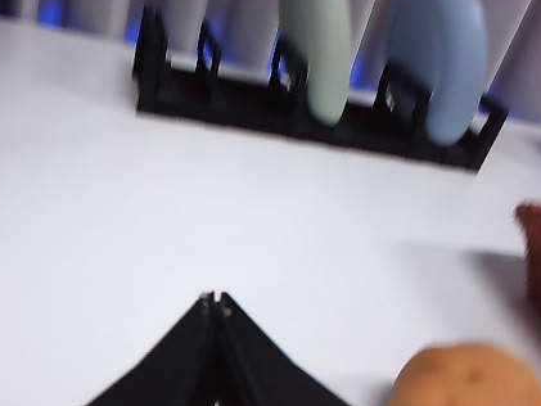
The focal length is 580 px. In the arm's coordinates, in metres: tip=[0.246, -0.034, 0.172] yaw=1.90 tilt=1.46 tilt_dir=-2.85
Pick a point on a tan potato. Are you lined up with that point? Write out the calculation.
Tan potato: at (460, 380)
Going straight down, the gripper lands: below the image
Offset right in the image ≈ 0.140 m
Offset up in the image ≈ 0.098 m
Image right, in the arm's axes = (cos(yaw), sin(yaw)) = (cos(1.90), sin(1.90)) = (-0.323, 0.946)
Image up, in the arm's axes = (-sin(yaw), cos(yaw)) = (-0.946, -0.323)
Move = offset right · image right + offset up · image up = 0.140 · (-0.323, 0.946) + 0.098 · (-0.946, -0.323) = (-0.138, 0.101) m
Target = tip + move = (0.246, -0.034) + (-0.138, 0.101) = (0.108, 0.067) m
Distance to move = √((-0.138)² + 0.101²) = 0.171 m
Lined up (within 0.02 m)? 0.171 ≥ 0.02, so no
